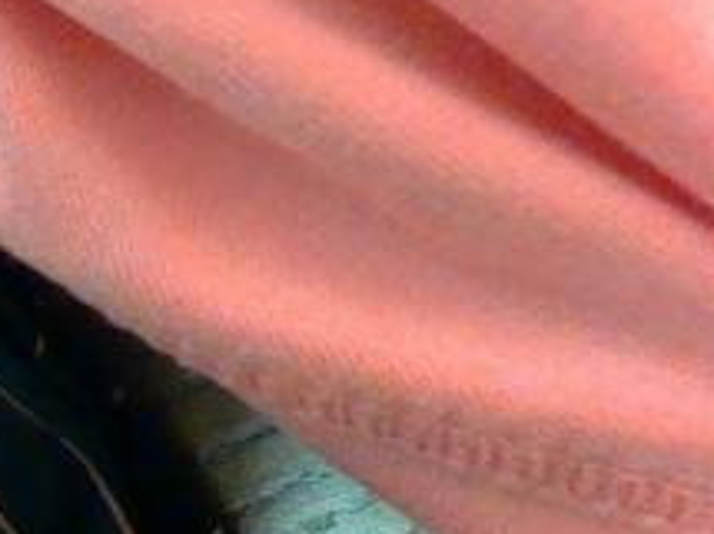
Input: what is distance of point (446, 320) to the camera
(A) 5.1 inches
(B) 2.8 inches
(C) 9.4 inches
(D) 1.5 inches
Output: (B)
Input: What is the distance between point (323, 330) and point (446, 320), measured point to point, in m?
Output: 0.008 metres.
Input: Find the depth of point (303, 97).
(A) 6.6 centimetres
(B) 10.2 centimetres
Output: (A)
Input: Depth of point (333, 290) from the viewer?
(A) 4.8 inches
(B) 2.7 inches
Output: (B)
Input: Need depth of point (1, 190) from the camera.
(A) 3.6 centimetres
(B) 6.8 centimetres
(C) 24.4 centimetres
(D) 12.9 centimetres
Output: (B)
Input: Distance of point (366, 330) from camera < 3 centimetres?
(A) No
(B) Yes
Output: (A)
